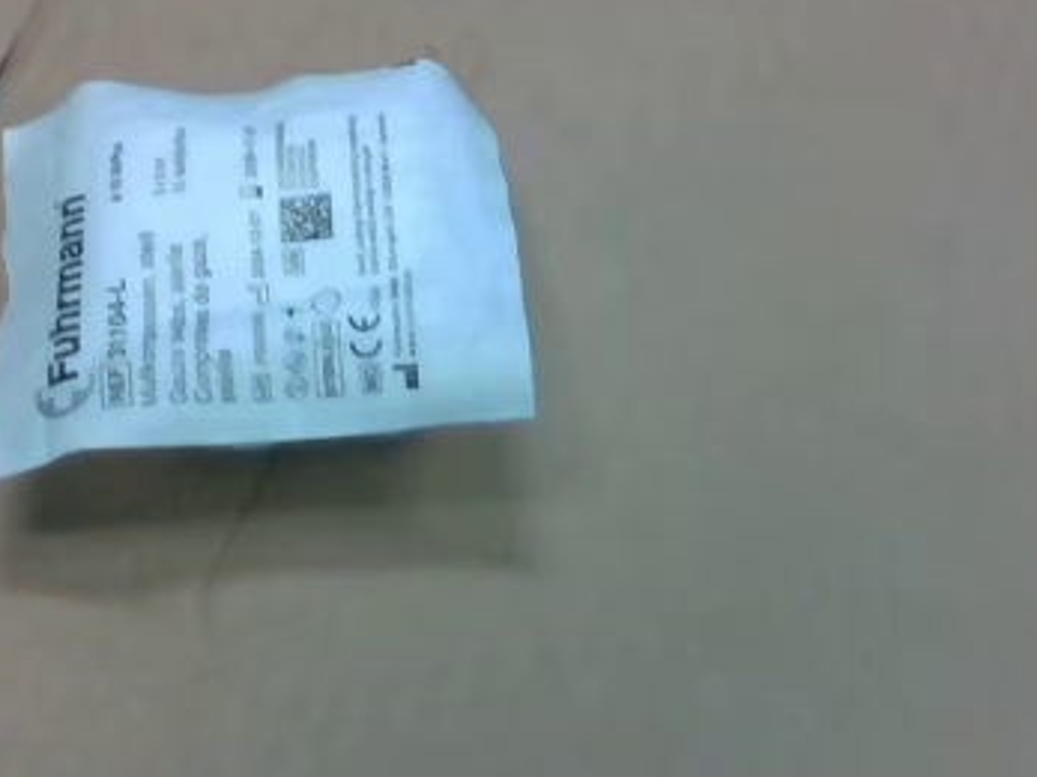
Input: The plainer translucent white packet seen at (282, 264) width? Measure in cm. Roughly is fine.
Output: Somewhere near 8 centimetres.
